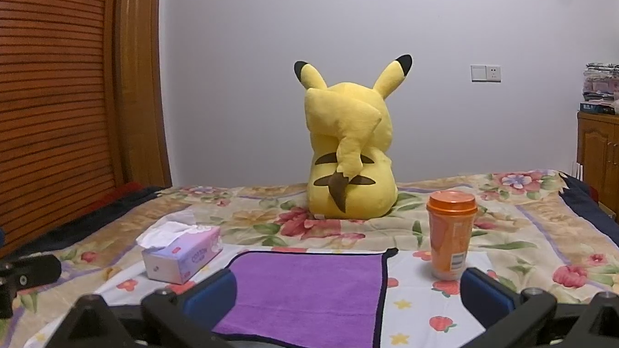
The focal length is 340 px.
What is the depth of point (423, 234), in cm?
76.9
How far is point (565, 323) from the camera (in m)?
0.078
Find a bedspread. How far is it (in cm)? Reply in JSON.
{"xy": [533, 239], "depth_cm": 66.9}
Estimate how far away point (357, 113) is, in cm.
80.6
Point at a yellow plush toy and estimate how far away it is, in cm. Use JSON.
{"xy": [347, 117], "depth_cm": 80.4}
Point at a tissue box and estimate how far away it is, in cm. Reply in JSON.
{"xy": [176, 262], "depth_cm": 51.8}
